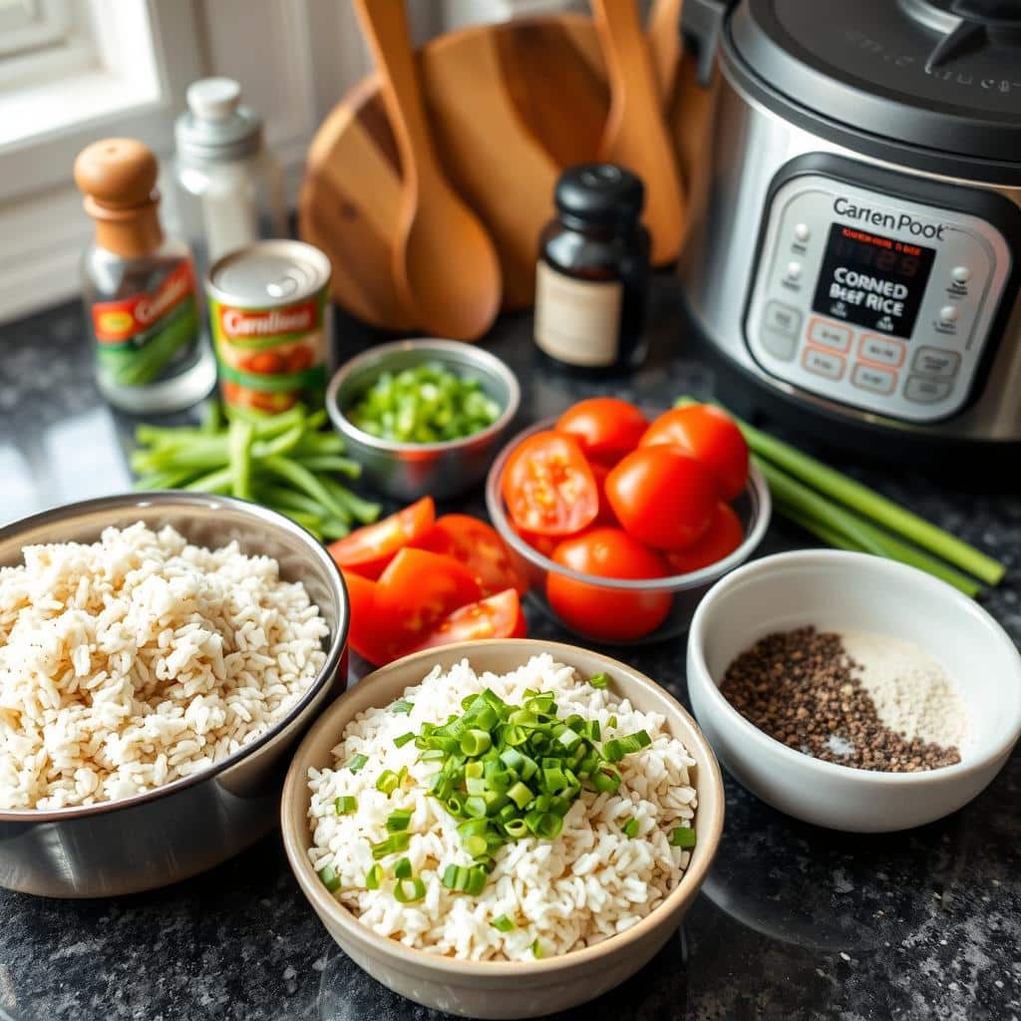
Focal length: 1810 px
What's the distance to the spot at (489, 766) from the camera position (millimetres)?
Answer:
774 mm.
distance from the glass bowl of tomato at (608, 551) to the spot at (531, 454) (millimetres)?
Answer:
74 mm.
Work out how far the glass spice bottle at (138, 287) is from the camera's viewpoint. [millimetres]
Answer:
1024 mm.
how far between the glass spice bottle at (138, 287) and the dark brown glass bottle at (593, 271)
[millimetres]
Answer:
260 mm.
How far is the spot at (101, 102) from the spot at (45, 397) (millimetres)?
Answer:
188 mm.
how far away is the glass bowl of tomato at (608, 551) from the camera in this shot
[millimetres]
Answer:
918 mm.
What's the z-distance of the spot at (531, 454) from the camera (millimetres)?
Answer:
955 mm.
how far away is the dark brown glass bottle at (593, 271) from the camera in this shot
[millimetres]
Answer:
1045 mm.
